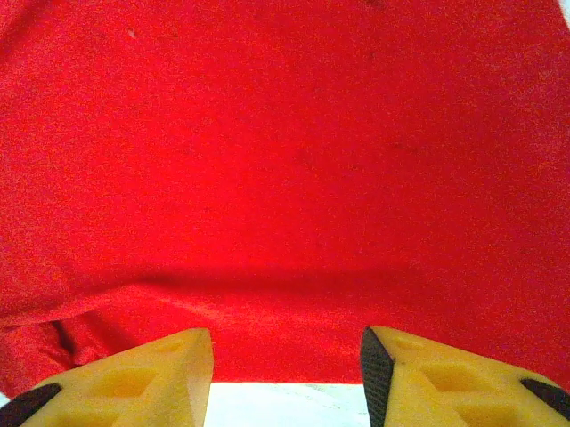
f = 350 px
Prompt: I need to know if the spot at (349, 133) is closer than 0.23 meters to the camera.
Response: Yes.

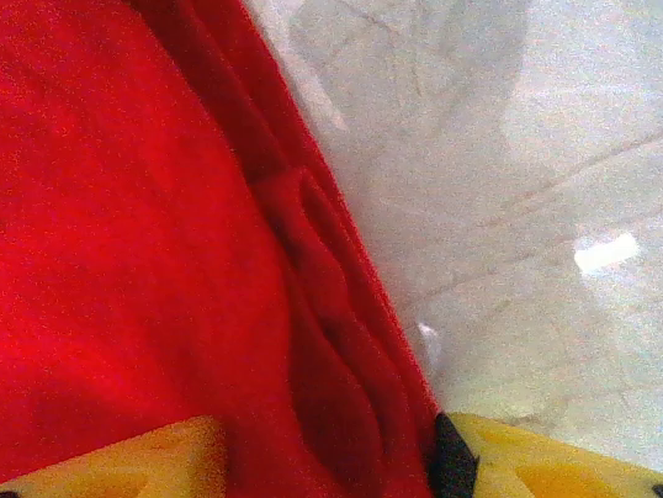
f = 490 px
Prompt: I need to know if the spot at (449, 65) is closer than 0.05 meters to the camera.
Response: No.

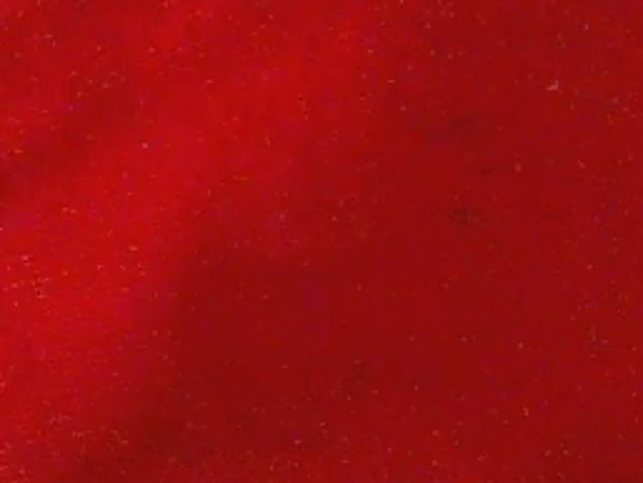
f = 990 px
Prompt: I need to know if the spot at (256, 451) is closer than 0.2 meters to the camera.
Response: Yes.

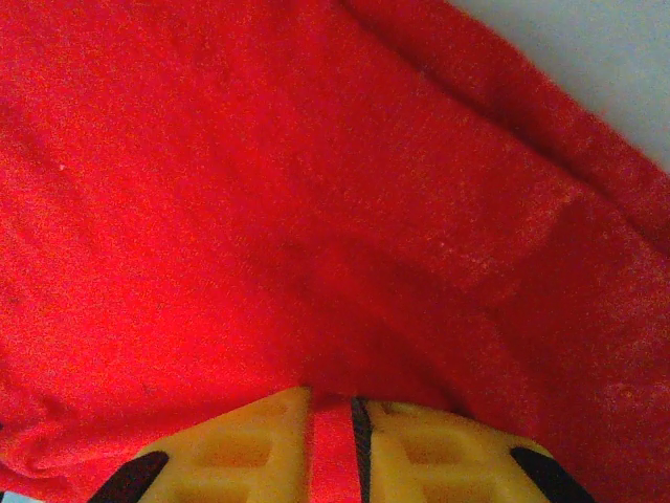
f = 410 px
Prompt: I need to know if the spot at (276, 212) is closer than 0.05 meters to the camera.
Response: No.

